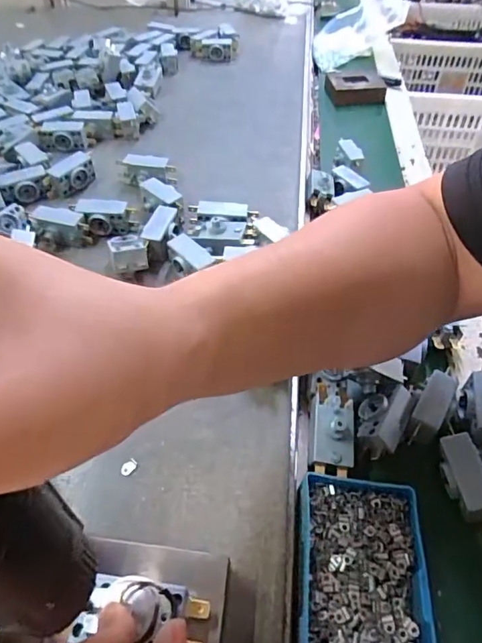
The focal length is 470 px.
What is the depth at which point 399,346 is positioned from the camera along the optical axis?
259 millimetres

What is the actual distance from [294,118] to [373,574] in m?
0.524

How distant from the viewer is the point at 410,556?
29.3cm

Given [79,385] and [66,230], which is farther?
[66,230]

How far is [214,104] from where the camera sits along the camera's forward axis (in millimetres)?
613

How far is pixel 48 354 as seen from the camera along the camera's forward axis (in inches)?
3.85

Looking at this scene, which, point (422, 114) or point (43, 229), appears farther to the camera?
point (422, 114)

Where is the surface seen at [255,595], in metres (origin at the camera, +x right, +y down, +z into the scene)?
(0.008, 0.142, 0.266)

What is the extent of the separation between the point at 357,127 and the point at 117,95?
333 millimetres

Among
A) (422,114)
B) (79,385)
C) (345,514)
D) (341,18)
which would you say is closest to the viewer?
(79,385)

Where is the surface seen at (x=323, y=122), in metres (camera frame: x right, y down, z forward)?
(0.120, -0.293, 0.655)

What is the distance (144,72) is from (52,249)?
12.65 inches

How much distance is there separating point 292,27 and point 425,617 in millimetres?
855

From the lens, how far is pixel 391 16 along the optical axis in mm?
716

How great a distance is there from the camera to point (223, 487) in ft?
0.981

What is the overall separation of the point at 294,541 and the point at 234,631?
2.28 inches

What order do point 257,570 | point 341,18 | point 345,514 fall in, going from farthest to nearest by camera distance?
point 341,18
point 345,514
point 257,570

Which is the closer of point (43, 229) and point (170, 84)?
point (43, 229)

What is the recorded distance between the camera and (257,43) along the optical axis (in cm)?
70.9

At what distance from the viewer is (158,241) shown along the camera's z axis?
1.318 feet

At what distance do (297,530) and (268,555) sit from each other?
0.092 ft

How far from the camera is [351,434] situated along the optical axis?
0.331 metres

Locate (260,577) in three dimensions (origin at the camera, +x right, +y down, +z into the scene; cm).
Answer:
(1.0, 13.6, 27.1)
